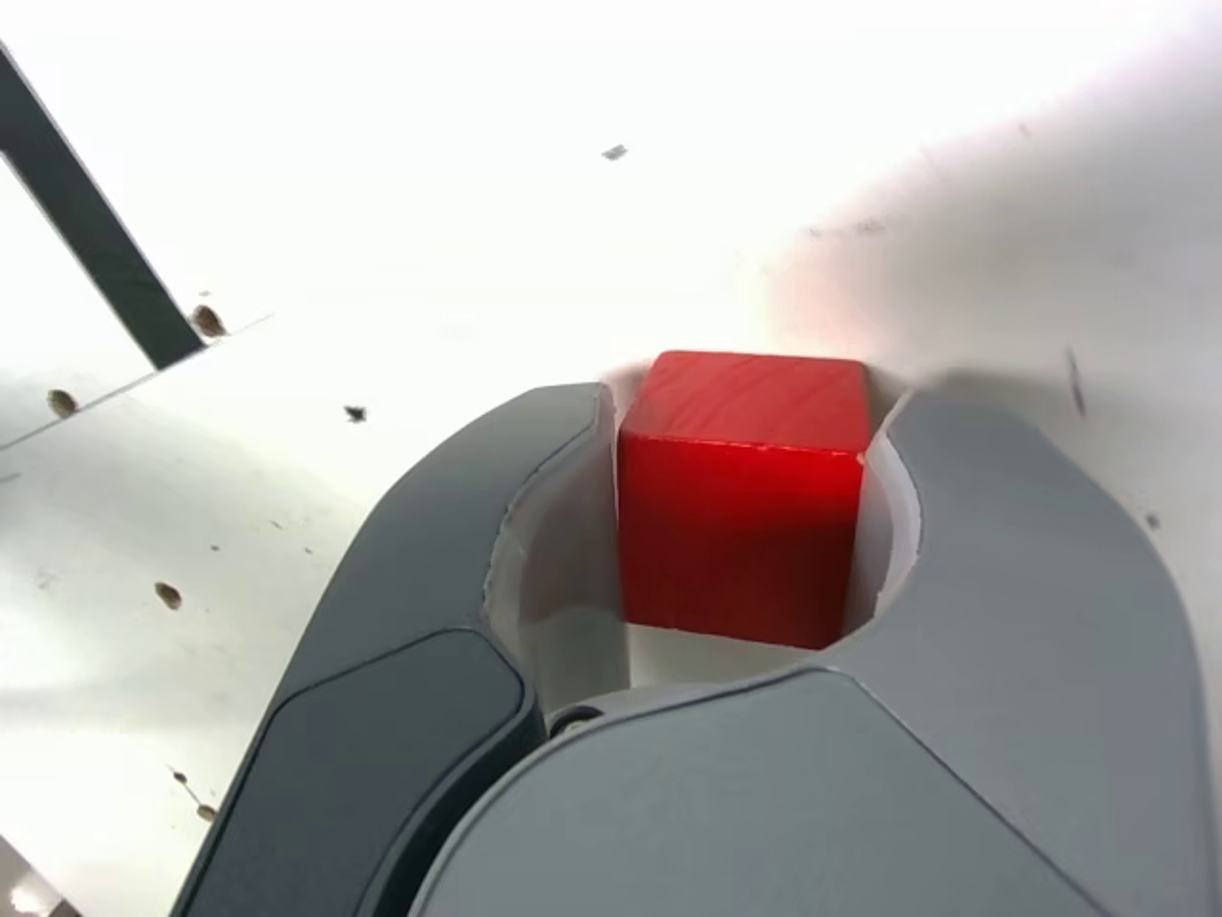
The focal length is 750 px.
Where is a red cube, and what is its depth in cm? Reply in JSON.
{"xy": [743, 490], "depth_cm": 12.0}
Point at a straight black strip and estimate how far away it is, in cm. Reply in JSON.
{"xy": [86, 230], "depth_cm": 17.9}
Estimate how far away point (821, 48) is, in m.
0.12
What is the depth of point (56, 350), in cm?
20.0
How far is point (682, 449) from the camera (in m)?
0.12
